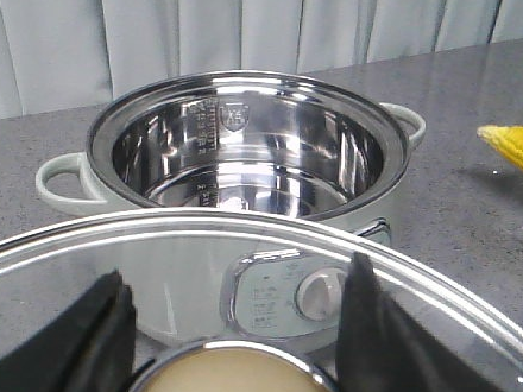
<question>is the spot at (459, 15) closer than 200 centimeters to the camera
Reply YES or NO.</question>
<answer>YES.</answer>
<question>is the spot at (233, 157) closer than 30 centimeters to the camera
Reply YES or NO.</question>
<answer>NO.</answer>
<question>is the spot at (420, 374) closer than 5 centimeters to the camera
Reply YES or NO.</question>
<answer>NO.</answer>
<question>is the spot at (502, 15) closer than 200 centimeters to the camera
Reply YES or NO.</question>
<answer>YES.</answer>
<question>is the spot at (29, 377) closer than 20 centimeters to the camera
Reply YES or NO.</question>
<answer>YES.</answer>
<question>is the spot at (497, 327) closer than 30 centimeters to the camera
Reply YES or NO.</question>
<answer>YES.</answer>
